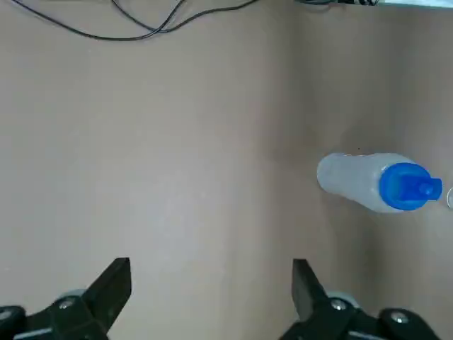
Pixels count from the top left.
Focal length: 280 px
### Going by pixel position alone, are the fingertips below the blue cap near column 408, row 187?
Yes.

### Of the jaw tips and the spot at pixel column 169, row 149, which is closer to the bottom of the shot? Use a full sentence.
The jaw tips are closer to the bottom edge than the spot at pixel column 169, row 149.

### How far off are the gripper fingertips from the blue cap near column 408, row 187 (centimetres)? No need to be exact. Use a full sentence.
From the fingertips, the distance to the blue cap near column 408, row 187 comes to 30 centimetres.

